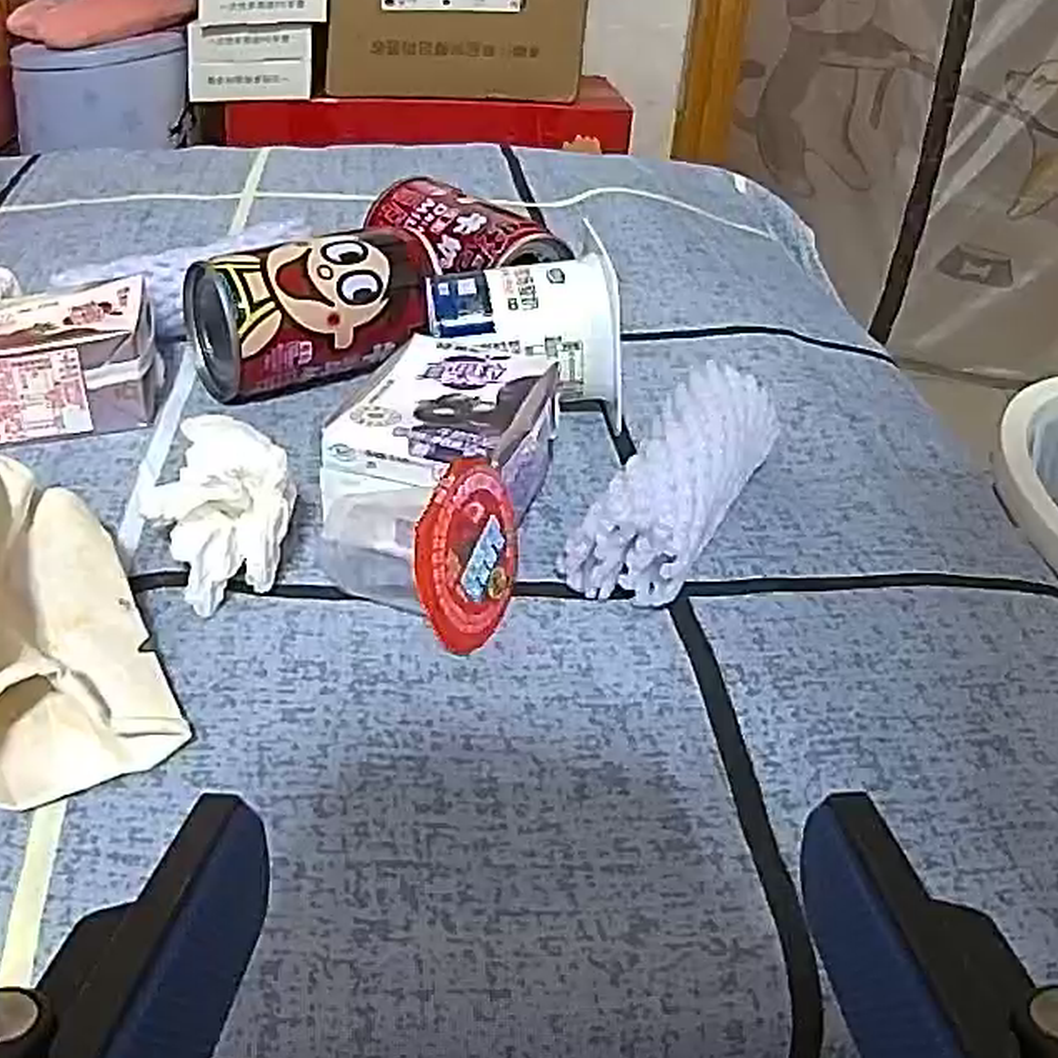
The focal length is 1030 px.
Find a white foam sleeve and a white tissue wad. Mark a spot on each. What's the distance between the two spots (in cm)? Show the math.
White foam sleeve: at (675, 482), depth ≈ 27.6 cm
White tissue wad: at (224, 510), depth ≈ 25.8 cm
Offset in the image plane ≈ 11.9 cm
Depth offset = 27.6 - 25.8 = 1.8 cm
Straight-line distance = √(offset in the image plane² + depth offset²) = √(11.9² + 1.8²) = 12.0 cm
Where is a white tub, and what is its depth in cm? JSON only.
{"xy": [535, 325], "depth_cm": 33.2}
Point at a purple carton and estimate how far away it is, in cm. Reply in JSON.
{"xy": [440, 410], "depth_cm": 29.2}
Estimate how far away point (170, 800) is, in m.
0.210
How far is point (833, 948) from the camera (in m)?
0.102
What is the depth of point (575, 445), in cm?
34.7
